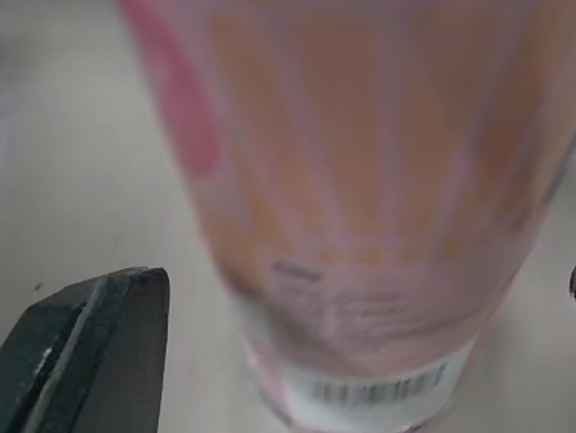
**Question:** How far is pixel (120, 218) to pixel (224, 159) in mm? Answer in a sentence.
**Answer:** Measured point to point, pixel (120, 218) and pixel (224, 159) are 123 mm apart.

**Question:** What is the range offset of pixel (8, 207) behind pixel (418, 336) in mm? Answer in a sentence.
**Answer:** Compared with pixel (418, 336), pixel (8, 207) is farther from the lens by 100 mm.

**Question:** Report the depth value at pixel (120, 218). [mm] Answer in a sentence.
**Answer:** From the viewpoint of this photo, pixel (120, 218) is 187 mm away.

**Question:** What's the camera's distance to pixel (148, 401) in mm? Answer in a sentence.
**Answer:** The estimated depth of pixel (148, 401) from the camera is 85 mm.

